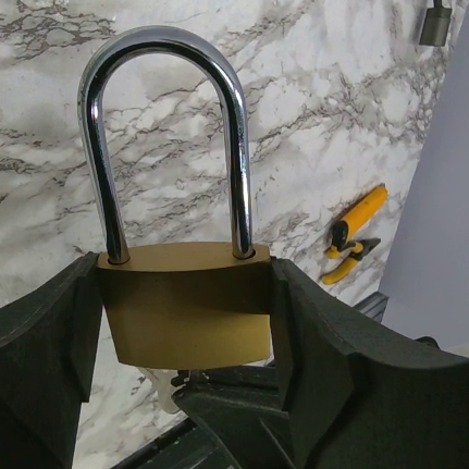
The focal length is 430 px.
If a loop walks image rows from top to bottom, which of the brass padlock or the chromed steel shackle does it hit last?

the brass padlock

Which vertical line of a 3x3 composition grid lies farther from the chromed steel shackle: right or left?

right

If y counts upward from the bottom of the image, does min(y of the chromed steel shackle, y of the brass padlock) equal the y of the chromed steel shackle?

no

